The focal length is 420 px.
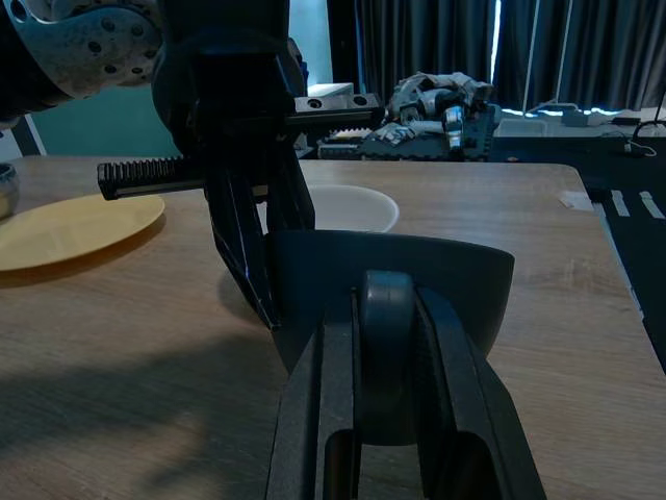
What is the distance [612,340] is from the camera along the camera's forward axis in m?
0.252

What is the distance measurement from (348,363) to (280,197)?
0.398ft

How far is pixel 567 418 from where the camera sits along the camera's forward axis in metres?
0.206

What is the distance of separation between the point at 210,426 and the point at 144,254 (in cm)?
23.0

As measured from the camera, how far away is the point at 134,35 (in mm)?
222

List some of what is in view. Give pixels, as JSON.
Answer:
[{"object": "yellow plate", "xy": [73, 223]}]

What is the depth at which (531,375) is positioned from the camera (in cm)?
23.3

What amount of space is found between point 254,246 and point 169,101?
8.4 centimetres

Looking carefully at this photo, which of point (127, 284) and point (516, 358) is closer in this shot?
point (516, 358)

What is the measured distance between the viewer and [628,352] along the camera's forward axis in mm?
242

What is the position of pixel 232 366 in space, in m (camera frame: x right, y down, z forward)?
(-0.063, 0.074, 0.259)

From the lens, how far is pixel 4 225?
1.498ft

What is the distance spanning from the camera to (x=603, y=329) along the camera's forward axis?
260 millimetres

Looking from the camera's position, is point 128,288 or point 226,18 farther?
point 128,288

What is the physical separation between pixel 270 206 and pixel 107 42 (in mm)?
127

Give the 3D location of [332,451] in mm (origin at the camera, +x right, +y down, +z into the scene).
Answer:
(0, 31, 64)

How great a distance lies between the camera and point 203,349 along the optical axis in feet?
0.907

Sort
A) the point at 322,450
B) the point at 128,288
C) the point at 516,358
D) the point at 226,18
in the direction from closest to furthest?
the point at 322,450, the point at 226,18, the point at 516,358, the point at 128,288
